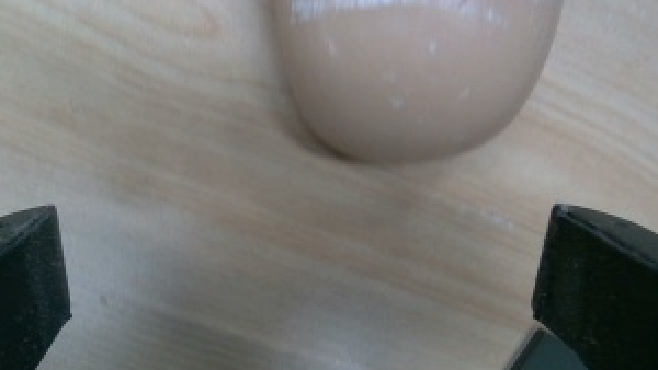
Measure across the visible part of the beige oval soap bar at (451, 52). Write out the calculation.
Actual size ≈ 5.1 cm
Edge pixels: (281, 52), (547, 52)
Apparent size = 547 − 281 = 266 px
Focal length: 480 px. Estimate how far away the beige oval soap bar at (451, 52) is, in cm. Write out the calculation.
Depth = focal length × actual size ÷ apparent size = 480 × 5.1 ÷ 266 = 9.2 cm
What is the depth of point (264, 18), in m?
0.107
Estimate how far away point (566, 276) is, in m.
0.081
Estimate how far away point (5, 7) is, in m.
0.104
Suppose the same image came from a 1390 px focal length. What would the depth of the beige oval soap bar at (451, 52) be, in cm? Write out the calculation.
Depth = focal length × actual size ÷ apparent size = 1390 × 5.1 ÷ 266 = 26.7 cm
